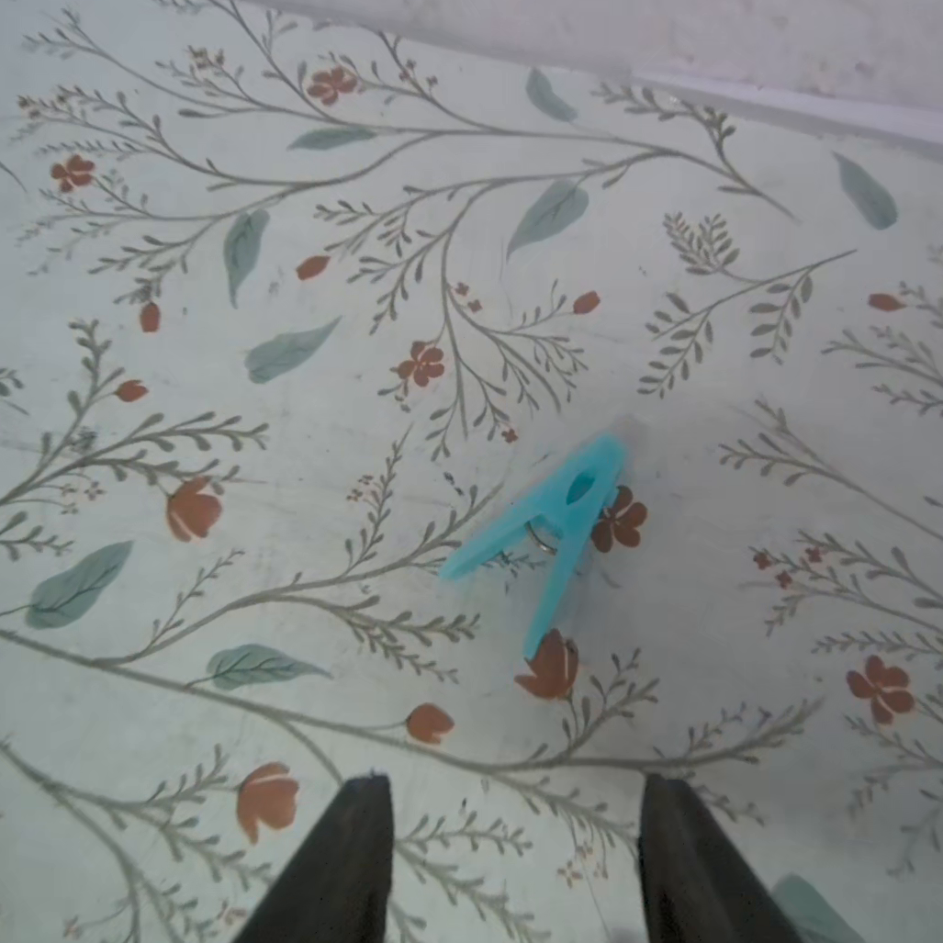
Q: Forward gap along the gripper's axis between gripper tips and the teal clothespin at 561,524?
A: Approx. 7.1 centimetres.
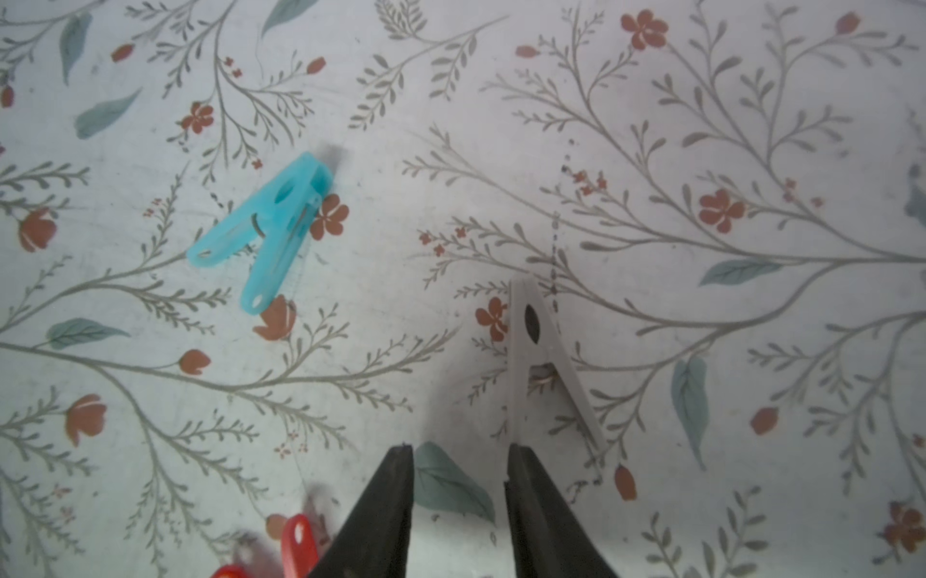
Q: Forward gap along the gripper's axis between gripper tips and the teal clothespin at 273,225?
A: Approx. 4.6 centimetres.
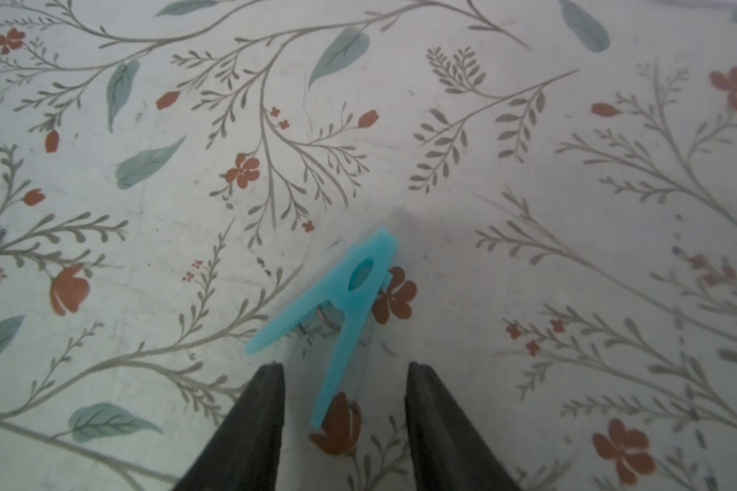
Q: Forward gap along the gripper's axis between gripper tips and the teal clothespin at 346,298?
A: Approx. 1.4 centimetres.
